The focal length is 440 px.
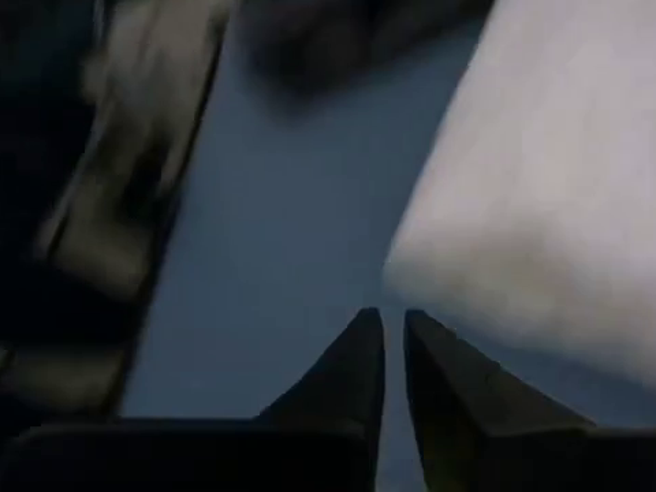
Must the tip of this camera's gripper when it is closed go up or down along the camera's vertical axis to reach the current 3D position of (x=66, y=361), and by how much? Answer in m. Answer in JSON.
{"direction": "down", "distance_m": 0.077}

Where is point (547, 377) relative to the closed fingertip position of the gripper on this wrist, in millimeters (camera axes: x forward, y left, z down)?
(87, -84, 41)

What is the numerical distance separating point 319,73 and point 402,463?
26.9 centimetres

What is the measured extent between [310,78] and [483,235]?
0.704 feet

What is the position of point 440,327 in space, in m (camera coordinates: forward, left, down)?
(0.091, -0.023, 0.017)

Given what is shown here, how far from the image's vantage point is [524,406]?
0.193 ft

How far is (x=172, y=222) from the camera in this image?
15.44 inches

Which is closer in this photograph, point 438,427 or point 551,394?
point 438,427

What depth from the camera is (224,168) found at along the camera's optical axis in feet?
1.285

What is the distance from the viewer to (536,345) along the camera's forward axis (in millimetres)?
204

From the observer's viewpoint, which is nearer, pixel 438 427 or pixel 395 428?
pixel 438 427

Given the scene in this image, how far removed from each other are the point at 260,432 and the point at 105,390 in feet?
1.158

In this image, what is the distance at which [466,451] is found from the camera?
0.215ft

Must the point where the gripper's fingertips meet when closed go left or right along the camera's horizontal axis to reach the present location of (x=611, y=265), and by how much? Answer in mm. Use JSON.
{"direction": "right", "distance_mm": 91}

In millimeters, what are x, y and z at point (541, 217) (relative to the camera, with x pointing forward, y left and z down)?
(171, -85, -11)

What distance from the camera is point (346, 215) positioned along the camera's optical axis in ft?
0.981

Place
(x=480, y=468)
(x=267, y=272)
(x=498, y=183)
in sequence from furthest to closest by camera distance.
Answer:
(x=267, y=272) > (x=498, y=183) > (x=480, y=468)

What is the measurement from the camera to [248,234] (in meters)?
0.338

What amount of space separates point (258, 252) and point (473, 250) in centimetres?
18.1

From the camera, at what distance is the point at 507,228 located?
0.176m

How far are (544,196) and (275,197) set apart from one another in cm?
21.3

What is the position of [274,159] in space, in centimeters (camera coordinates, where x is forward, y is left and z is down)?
(36.5, 4.3, -7.1)

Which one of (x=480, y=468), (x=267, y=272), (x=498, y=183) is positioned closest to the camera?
(x=480, y=468)

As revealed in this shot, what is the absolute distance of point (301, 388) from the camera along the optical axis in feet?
0.215

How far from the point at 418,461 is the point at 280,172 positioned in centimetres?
22.9

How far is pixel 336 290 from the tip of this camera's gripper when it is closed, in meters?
0.169

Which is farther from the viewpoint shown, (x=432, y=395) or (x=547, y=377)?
(x=547, y=377)
